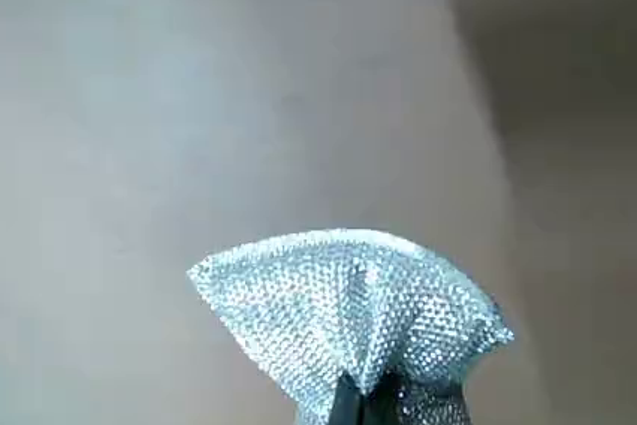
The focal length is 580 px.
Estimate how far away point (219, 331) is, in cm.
32.3
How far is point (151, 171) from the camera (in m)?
0.263
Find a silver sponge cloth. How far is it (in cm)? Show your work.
Position in the image: (319, 306)
Edge pixels: (209, 304), (474, 360)
Size in the image = √((474 - 209)² + (360 - 304)²) = 271 px
Actual size ≈ 7.3 cm
Depth = focal length · actual size / size in the image = 580 · 7.3 / 271 = 15.6 cm
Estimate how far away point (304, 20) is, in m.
0.215
